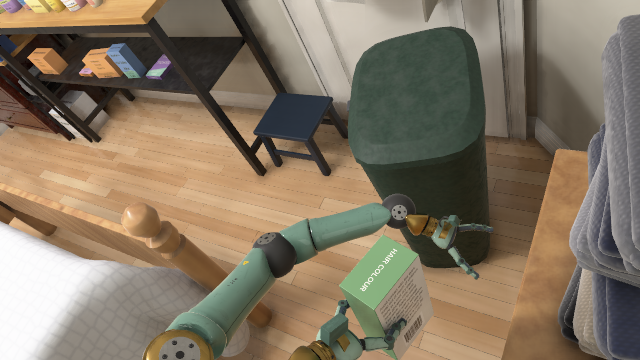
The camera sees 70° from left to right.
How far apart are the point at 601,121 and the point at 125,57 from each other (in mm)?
1855

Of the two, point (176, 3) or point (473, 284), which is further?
point (176, 3)

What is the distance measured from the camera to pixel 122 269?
49.24 inches

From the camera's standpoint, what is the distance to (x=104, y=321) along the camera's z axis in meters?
1.229

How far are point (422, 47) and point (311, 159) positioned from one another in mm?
873

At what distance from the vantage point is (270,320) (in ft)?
5.666

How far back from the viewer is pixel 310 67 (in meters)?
2.000

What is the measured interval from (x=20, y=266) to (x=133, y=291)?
1.171 feet

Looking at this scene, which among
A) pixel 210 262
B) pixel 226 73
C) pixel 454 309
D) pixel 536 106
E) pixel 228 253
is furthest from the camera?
pixel 226 73

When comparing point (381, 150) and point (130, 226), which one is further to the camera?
point (130, 226)

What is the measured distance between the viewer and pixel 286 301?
1753 mm

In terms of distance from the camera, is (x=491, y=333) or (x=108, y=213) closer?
(x=491, y=333)

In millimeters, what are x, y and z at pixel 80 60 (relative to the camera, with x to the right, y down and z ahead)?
(-1291, -644, 2473)

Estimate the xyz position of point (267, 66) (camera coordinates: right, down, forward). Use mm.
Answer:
(-239, -517, 2091)

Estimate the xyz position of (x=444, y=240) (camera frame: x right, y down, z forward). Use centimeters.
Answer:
(23.0, 11.2, 84.8)

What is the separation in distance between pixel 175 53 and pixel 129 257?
1065 mm

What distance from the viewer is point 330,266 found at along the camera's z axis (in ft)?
5.822

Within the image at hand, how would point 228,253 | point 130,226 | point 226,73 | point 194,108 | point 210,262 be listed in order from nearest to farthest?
point 130,226, point 210,262, point 228,253, point 226,73, point 194,108

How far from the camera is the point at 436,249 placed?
1480mm

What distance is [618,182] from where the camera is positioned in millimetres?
398

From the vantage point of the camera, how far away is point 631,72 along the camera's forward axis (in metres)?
0.441

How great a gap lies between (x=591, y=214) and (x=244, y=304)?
523 mm

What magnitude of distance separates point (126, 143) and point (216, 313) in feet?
7.718
